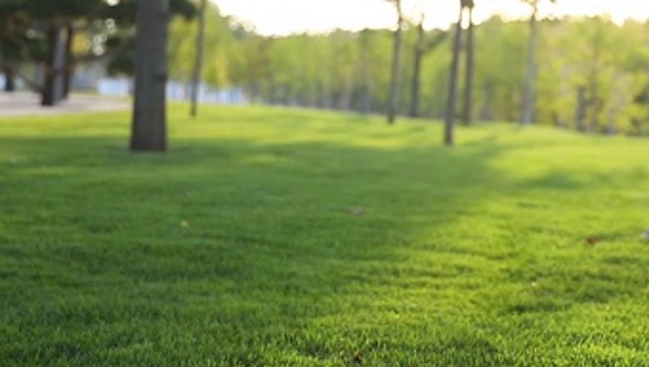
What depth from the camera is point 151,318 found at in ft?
11.5

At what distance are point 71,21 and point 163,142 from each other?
23940 millimetres

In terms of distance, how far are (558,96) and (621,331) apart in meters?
56.5

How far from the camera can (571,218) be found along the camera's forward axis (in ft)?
24.0

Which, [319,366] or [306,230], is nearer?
[319,366]

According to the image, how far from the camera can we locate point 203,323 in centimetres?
343

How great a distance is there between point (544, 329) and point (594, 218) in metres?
4.05

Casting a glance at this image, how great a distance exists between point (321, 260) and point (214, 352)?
1.87 meters

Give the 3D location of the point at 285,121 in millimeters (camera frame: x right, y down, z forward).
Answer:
(-1154, -1852, 31726)

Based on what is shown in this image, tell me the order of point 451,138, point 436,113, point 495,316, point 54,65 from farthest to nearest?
point 436,113 → point 54,65 → point 451,138 → point 495,316

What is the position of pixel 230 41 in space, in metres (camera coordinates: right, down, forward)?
(-6.76, -10.25, 77.15)

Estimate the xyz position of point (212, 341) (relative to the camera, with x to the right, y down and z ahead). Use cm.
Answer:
(-33, 47, 318)

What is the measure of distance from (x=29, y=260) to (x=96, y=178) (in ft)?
14.4

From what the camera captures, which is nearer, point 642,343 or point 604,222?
point 642,343

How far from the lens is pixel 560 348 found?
3.17 metres

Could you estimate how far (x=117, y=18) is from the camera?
34.0 m

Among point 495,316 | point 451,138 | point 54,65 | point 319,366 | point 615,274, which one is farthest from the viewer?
point 54,65

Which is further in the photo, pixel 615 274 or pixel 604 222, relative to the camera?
pixel 604 222

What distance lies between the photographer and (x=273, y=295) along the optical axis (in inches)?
157

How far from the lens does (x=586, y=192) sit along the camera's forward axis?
999 centimetres

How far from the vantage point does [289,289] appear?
412 cm

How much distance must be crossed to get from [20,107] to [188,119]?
672cm

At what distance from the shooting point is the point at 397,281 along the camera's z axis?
172 inches
